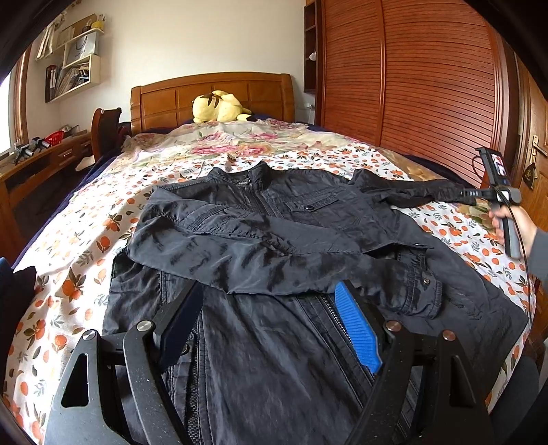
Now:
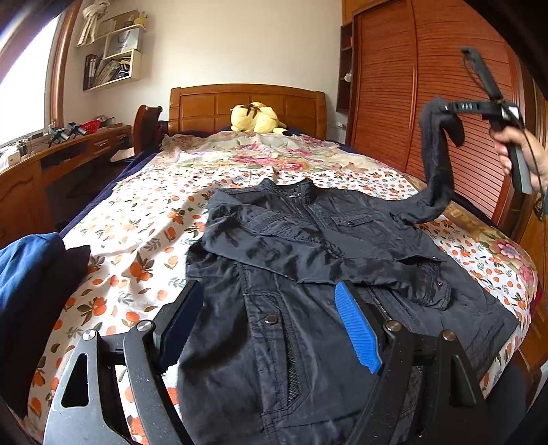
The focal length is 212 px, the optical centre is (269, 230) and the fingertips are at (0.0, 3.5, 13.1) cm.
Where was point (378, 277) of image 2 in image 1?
[332, 282]
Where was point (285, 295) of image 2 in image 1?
[206, 313]
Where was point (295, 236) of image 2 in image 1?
[231, 231]
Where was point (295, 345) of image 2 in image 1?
[201, 386]
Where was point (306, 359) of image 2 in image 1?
[211, 409]
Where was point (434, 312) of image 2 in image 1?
[418, 321]
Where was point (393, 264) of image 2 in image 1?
[359, 259]
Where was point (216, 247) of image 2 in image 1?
[140, 255]
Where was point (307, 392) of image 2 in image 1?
out of view
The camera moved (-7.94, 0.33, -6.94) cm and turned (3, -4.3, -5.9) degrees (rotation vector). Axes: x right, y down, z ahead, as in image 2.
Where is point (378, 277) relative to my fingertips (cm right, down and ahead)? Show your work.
Match in image 1: (332, 282)
Lens distortion: too large to triangulate
Depth by eye ≈ 27.3 cm
Right of the camera ≈ 15.8 cm
Down from the camera ≈ 6.9 cm
From the fingertips = (right, down, depth) - fingertips = (15.8, 6.9, 27.3) - (0.0, 3.5, 13.1) = (15.8, 3.4, 14.2) cm
Would the fingertips close on that exact spot? no
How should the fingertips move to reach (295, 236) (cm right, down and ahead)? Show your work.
Match in image 1: (231, 231)
Lens distortion: small
With the camera's turn undone = (231, 231) rotated by (-3, 4.3, 5.9) degrees = (247, 239)
Disparity in x = 247 - 295 = -48 px
Pixels from centre = 247 - 269 = -22 px
Depth = (focal length * move right - pixels from centre * move ahead) / disparity = (212 * (-7.94) - (-22) * (-6.94)) / (-48) = (-1683.28 - 152.68) / (-48) = -1835.96 / (-48) = 38.2 cm
Right of the camera = (x - centre x) * depth / focal length = (295 - 269) * 38.2 / 212 = 4.7 cm
Down from the camera = (y - centre y) * depth / focal length = (236 - 230) * 38.2 / 212 = 1.1 cm
From the fingertips = (right, down, depth) - fingertips = (4.7, 1.1, 38.2) - (0.0, 3.5, 13.1) = (4.7, -2.4, 25.1) cm
Would the fingertips close on that exact spot? no
